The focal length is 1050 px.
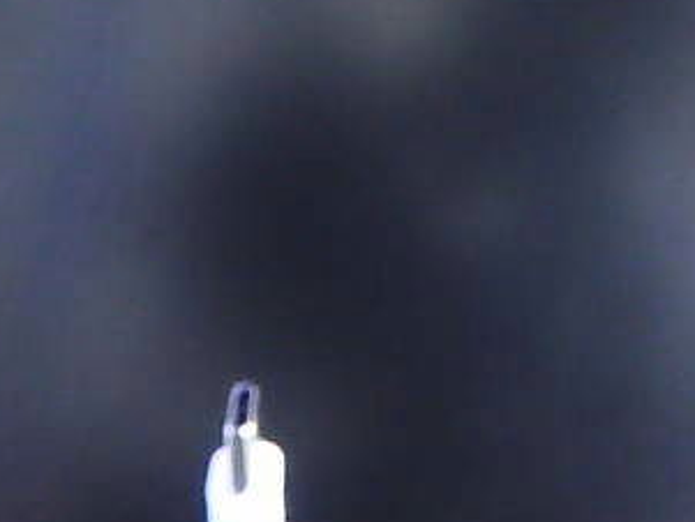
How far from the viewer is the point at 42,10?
15.56 inches

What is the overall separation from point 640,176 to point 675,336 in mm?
51

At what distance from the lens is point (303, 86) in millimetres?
365

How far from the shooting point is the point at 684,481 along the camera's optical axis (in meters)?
0.334

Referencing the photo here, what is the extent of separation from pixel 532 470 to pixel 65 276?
0.179 metres

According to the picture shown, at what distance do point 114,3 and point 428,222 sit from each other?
0.146 metres

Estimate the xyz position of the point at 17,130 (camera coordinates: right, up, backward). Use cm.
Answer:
(-12.6, 5.0, -39.7)

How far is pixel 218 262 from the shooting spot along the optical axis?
1.224 feet

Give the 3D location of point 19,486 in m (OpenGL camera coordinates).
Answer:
(-0.119, -0.081, -0.394)

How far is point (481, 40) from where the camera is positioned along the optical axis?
349 mm

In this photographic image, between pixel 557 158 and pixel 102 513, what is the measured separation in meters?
0.202

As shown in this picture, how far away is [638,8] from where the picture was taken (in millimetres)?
338

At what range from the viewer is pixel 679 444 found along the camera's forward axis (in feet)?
1.099

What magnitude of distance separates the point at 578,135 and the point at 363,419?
118 millimetres

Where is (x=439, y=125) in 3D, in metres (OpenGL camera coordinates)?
(0.031, 0.046, -0.352)

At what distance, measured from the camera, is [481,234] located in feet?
1.145

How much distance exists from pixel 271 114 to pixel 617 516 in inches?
6.85

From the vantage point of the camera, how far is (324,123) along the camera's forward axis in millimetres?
363
